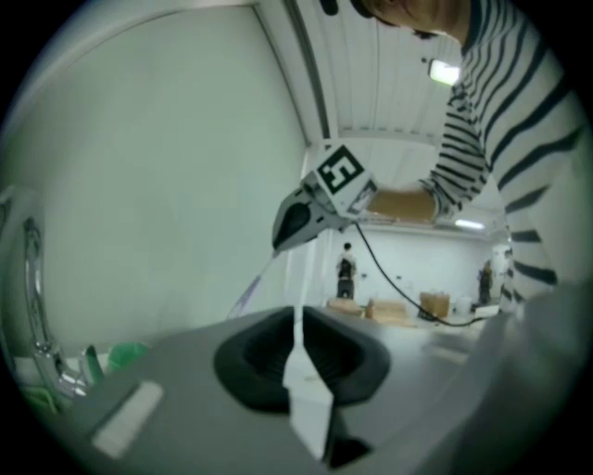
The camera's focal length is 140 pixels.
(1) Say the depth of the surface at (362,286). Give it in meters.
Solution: Around 3.305 m.
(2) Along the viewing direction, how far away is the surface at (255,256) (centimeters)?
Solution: I'd estimate 73.8 cm.
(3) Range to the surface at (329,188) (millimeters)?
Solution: It's 173 mm away.
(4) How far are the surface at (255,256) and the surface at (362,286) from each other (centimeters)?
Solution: Roughly 340.4 cm in a straight line.
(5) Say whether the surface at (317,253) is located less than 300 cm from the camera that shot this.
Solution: Yep.
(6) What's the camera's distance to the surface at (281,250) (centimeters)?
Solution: Close to 23.4 cm.
